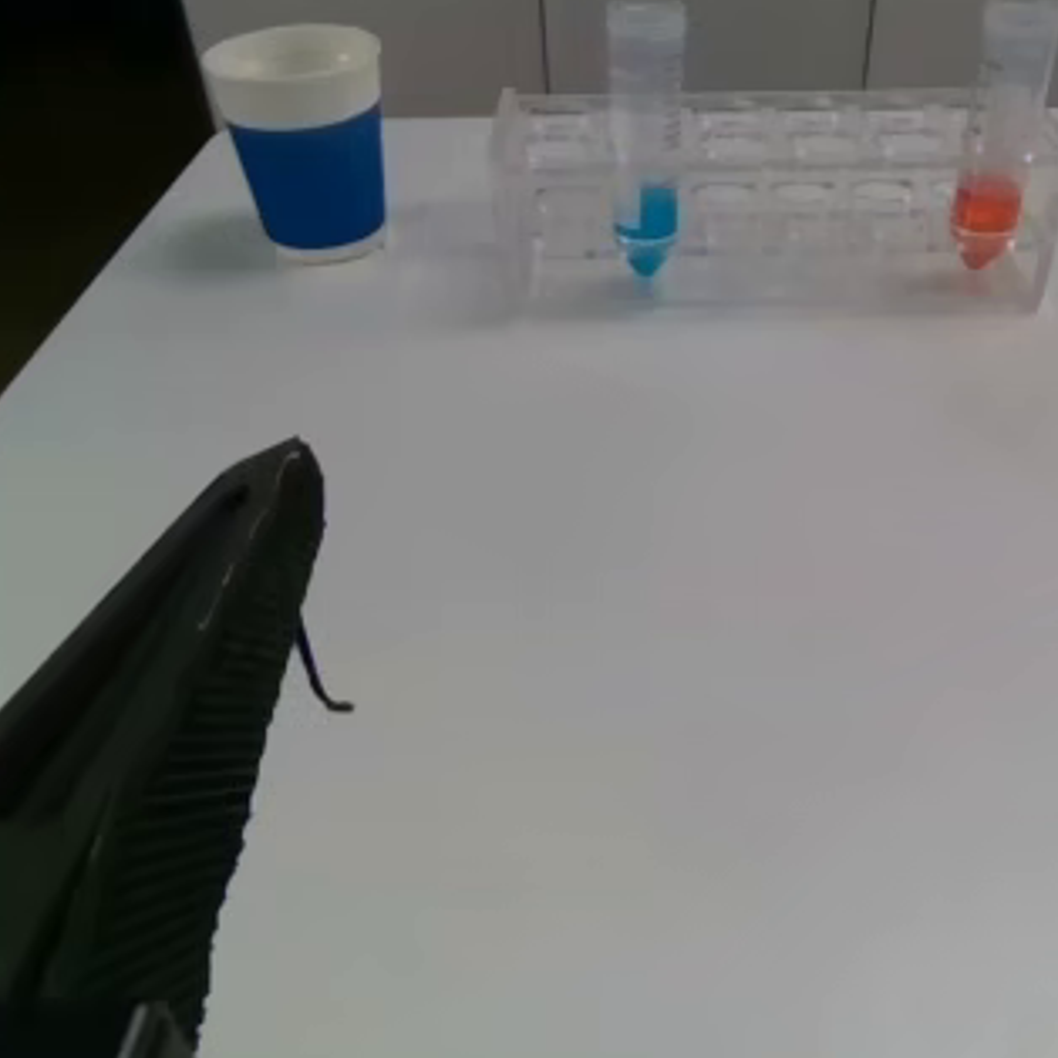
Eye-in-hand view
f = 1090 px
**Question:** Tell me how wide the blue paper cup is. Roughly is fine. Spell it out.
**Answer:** six centimetres

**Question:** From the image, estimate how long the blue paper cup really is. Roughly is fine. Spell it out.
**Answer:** eleven centimetres

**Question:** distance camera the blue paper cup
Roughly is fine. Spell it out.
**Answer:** forty-six centimetres

